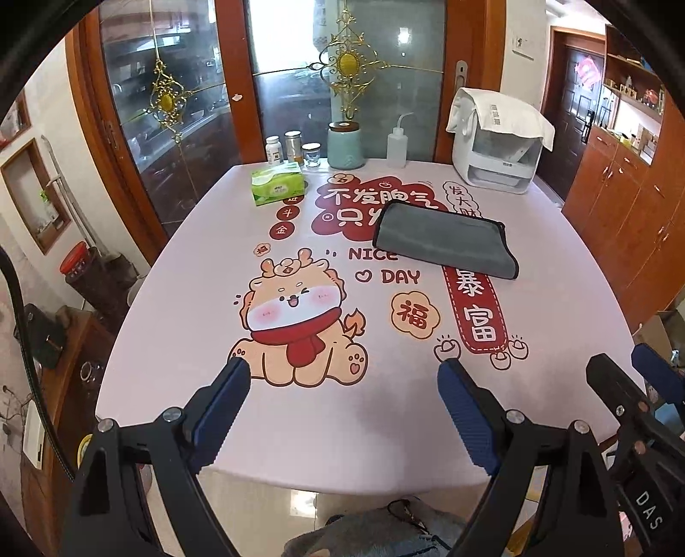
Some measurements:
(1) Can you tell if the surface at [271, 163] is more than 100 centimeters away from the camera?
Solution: No
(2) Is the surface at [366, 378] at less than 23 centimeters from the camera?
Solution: No
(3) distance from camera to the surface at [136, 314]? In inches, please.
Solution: 16.8 inches
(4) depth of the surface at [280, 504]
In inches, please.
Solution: 29.7 inches
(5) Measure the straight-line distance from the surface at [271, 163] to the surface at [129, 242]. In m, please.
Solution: 1.031 meters
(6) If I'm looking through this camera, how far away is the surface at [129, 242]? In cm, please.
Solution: 111.7 centimeters
